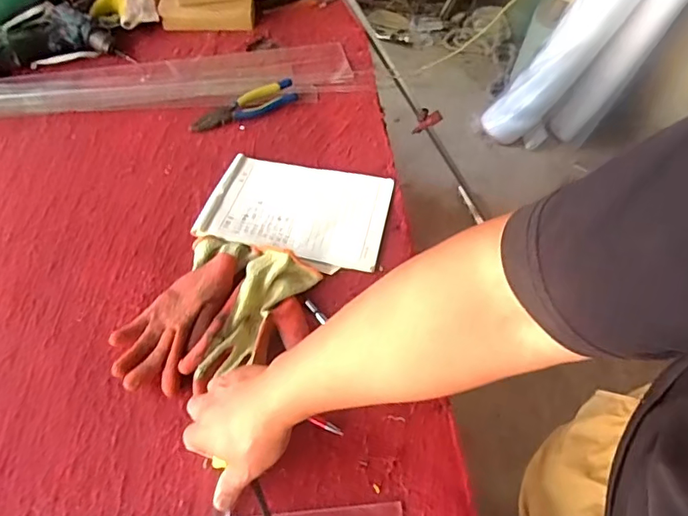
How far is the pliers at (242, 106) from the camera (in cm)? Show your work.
Edge pixels: (190, 129), (292, 84)
Real span across the line of sight ≈ 19.6 cm
Span in pixels = √((292 - 190)² + (129 - 84)²) = 111 px
Focal length ≈ 510 px
Depth = focal length × real span / span in pixels = 510 × 19.6 / 111 = 90.1 cm
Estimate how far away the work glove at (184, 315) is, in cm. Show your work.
Edge pixels: (217, 253), (143, 383)
Real span across the line of sight ≈ 19.0 cm
Span in pixels = √((217 - 143)² + (383 - 253)²) = 150 px
Depth = focal length × real span / span in pixels = 510 × 19.0 / 150 = 64.6 cm
